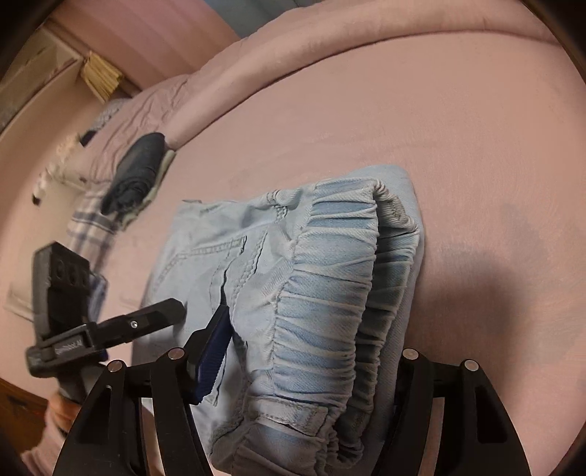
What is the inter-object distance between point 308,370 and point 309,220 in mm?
54

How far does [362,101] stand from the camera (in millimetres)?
171

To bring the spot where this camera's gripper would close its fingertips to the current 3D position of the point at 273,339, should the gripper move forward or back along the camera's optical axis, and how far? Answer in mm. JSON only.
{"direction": "back", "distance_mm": 54}

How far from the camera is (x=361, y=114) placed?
0.539ft

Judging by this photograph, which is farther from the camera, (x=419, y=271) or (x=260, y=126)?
(x=260, y=126)

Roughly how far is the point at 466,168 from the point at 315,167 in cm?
11.2

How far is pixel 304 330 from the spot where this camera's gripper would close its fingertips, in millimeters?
59

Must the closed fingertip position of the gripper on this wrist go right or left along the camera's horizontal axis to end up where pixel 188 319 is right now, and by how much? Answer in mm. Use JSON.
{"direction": "left", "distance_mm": 81}

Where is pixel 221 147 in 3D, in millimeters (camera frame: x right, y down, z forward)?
(-106, -155, 306)

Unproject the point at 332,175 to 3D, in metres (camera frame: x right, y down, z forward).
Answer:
(0.030, -0.052, 0.152)

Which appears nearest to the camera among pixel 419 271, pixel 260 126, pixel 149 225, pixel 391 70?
pixel 419 271

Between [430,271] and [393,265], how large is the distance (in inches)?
0.84

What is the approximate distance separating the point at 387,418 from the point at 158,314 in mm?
163

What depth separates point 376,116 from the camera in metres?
0.153

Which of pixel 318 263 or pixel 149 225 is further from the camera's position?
pixel 149 225

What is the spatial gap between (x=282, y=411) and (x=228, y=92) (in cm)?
46.3

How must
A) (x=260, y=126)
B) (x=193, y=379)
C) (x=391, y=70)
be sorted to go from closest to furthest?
(x=193, y=379) → (x=391, y=70) → (x=260, y=126)

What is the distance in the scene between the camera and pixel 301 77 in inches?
10.58

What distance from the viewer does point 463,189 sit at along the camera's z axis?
9.3cm

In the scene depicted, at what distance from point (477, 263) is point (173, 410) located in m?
0.128

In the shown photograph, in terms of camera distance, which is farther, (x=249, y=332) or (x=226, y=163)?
(x=226, y=163)

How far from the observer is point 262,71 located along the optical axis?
0.982ft

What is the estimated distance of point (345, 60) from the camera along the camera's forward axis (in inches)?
9.08

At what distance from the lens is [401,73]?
6.22 inches

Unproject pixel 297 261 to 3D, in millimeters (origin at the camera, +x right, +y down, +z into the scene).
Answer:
(2, 4, 80)

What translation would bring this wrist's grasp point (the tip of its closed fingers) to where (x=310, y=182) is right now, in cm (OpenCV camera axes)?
(1.3, -8.6, 3.2)

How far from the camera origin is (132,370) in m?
0.061
